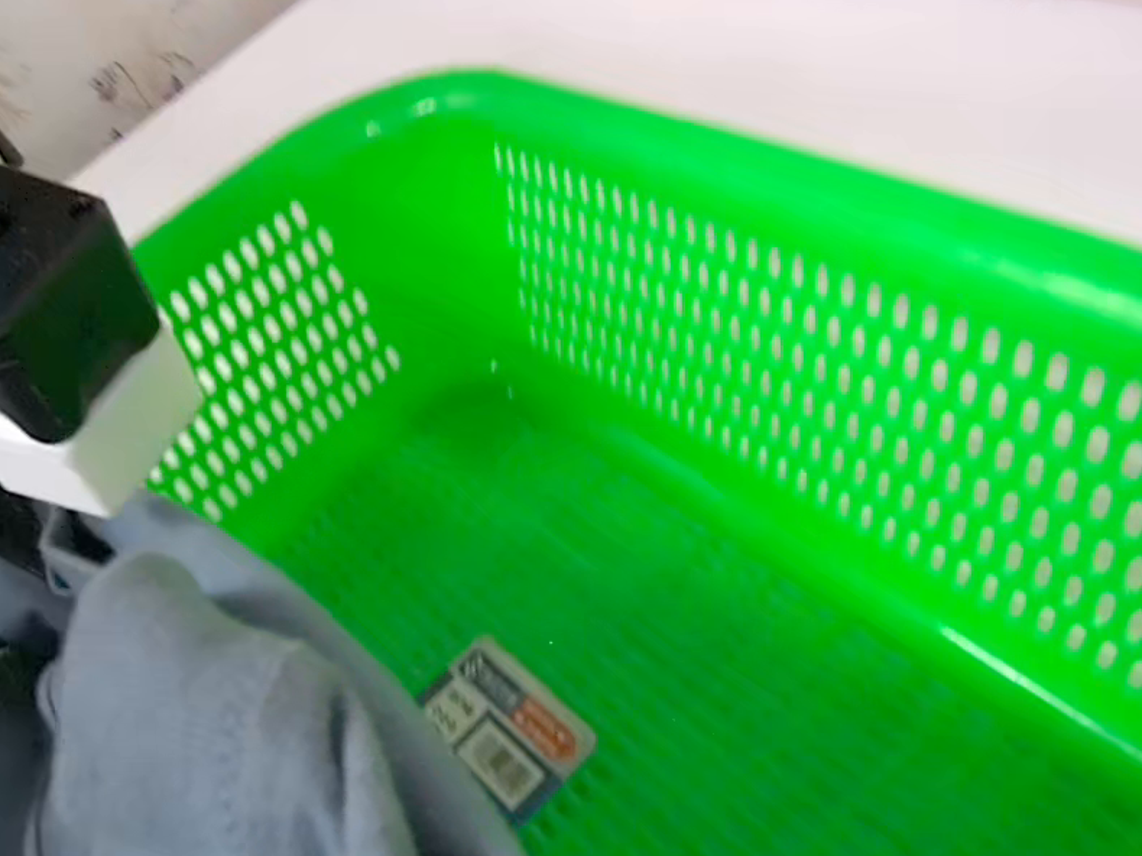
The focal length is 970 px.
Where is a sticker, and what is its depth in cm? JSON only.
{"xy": [513, 729], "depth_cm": 27.9}
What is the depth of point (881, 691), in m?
0.260
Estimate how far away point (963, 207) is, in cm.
20.8
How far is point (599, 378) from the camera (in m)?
0.325
